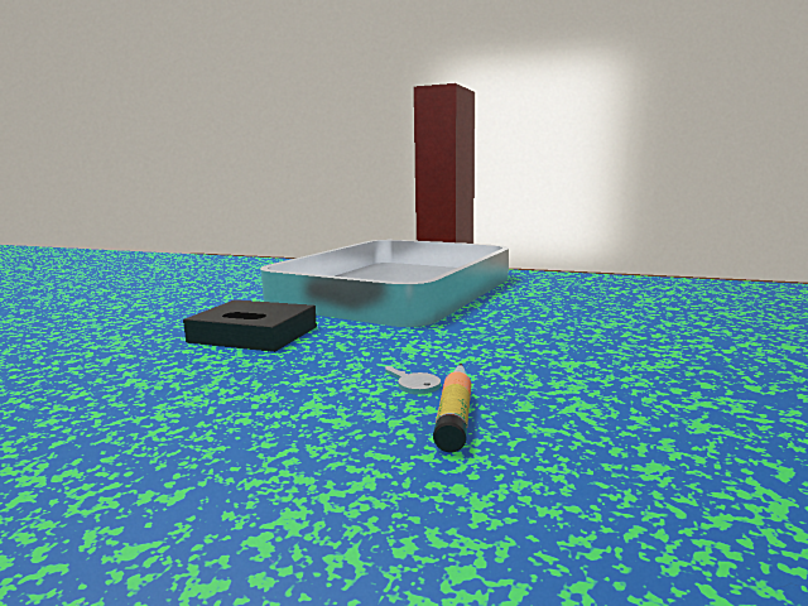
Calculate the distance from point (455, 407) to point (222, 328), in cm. about 20 cm
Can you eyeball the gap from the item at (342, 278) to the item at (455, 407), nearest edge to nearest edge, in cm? about 10 cm
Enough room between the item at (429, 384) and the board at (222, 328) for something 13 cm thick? no
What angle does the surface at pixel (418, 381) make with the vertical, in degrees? about 90°
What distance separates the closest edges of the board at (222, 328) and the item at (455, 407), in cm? about 13 cm
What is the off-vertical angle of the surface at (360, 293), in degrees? about 0°
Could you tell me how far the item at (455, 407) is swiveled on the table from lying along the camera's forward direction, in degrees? about 9°
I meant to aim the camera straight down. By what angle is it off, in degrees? about 76°
